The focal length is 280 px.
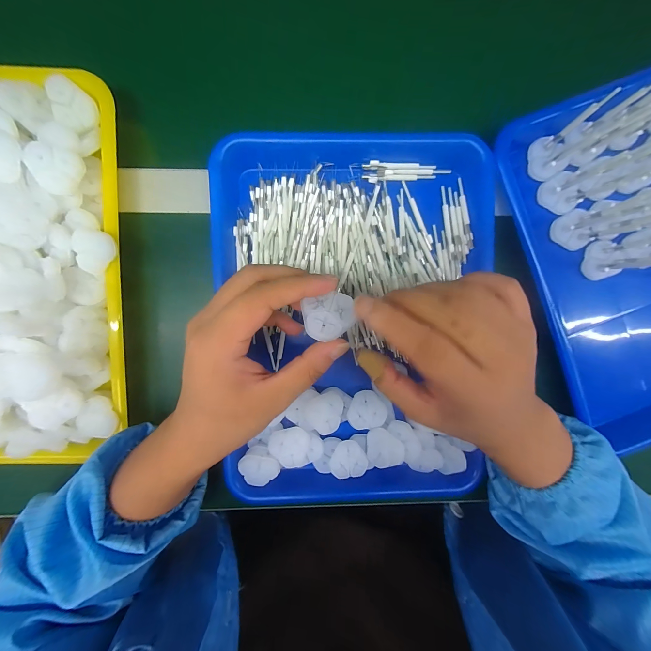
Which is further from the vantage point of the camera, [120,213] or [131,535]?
[120,213]

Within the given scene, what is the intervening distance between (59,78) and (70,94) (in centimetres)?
1.1

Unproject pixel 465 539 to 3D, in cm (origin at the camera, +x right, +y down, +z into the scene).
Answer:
(15.5, 23.8, 31.0)

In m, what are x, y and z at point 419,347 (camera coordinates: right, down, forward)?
(0.051, 0.012, 0.151)

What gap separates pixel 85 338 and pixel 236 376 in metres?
0.174

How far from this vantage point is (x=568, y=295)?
0.286m

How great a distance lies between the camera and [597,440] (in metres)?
0.225

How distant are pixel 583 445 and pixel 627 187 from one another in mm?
245

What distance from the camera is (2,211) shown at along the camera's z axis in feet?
0.706

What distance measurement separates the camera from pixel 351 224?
10.06 inches

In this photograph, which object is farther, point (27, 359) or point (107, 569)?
point (27, 359)

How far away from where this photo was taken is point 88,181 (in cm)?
24.4

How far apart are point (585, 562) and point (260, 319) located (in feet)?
1.003

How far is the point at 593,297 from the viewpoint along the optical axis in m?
0.285

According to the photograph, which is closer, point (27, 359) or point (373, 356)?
point (373, 356)

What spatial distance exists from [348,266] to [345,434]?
167 millimetres

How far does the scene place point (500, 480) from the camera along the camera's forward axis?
0.807ft

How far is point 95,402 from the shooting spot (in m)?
0.249

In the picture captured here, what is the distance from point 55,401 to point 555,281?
47.4 centimetres

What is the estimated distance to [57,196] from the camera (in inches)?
8.91

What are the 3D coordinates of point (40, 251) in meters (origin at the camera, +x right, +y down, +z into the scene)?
(-0.240, -0.062, 0.235)
